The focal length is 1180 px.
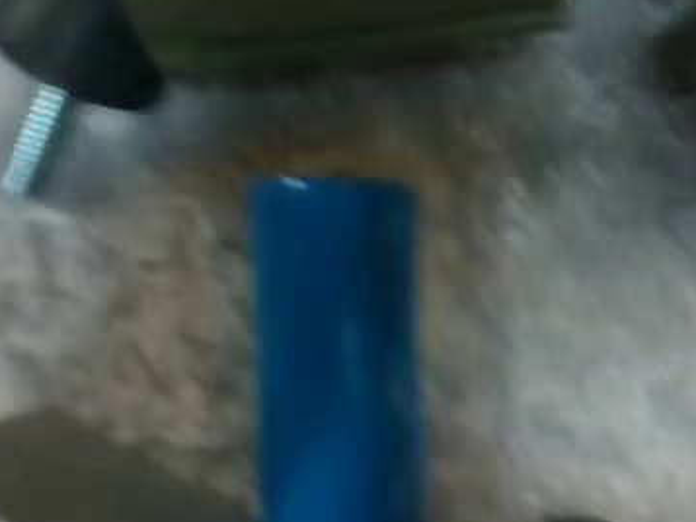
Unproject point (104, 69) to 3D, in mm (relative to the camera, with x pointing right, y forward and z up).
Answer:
(-24, 123, 19)

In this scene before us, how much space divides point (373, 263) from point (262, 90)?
27 mm

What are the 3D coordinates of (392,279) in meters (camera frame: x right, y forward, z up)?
(0.005, 0.125, -0.002)

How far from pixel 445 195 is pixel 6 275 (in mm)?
50

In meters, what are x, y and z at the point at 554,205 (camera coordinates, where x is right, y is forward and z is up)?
(0.024, 0.136, 0.006)

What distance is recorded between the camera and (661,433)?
13.5cm

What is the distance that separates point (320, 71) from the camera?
0.137 meters

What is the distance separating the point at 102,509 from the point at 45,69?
0.142 feet

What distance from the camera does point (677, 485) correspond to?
135 millimetres

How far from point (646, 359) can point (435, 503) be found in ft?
0.098

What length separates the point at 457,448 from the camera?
0.137 m

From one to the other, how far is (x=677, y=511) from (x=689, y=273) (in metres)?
0.028

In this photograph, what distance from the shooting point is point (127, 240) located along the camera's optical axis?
13.9cm

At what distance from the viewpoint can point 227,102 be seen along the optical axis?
0.138 meters

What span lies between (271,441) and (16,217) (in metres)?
0.040

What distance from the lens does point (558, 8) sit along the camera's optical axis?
11.6 cm

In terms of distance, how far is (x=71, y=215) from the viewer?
0.458 ft

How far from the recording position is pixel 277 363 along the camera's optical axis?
12.5cm
